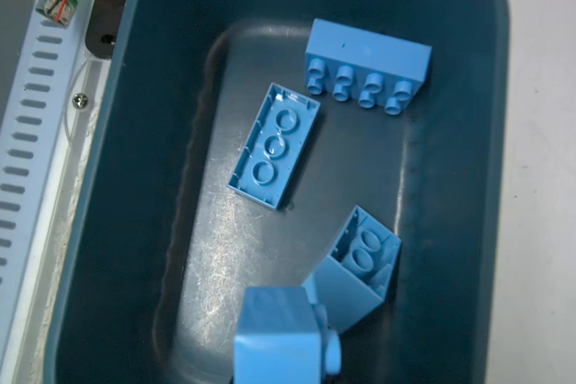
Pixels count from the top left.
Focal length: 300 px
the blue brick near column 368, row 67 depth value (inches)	6.1
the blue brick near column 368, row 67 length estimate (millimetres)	63
